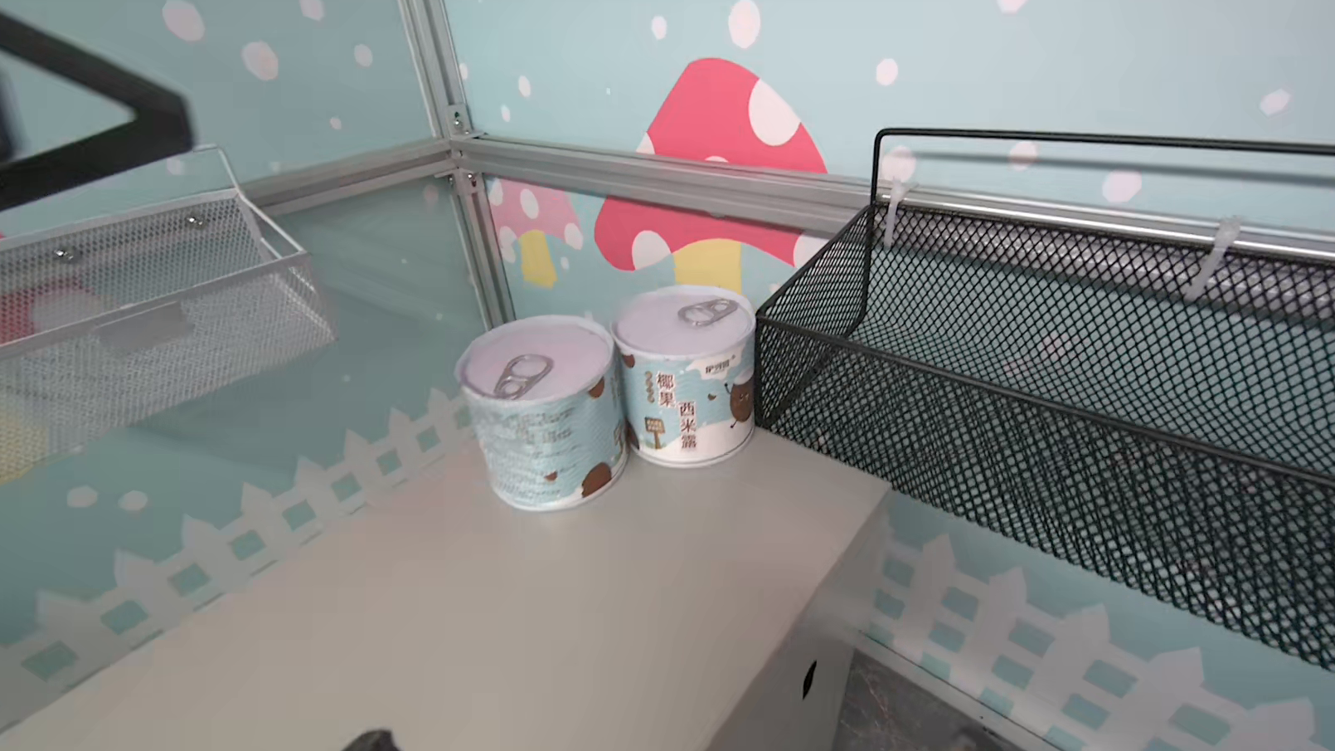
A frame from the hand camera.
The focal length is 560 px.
Question: To pick up the can at (537,372), how wide is it across, in millimetres? Number only.
Answer: 69

Question: depth from camera for the can at (537,372)
I need it in millimetres. Number only.
Answer: 259

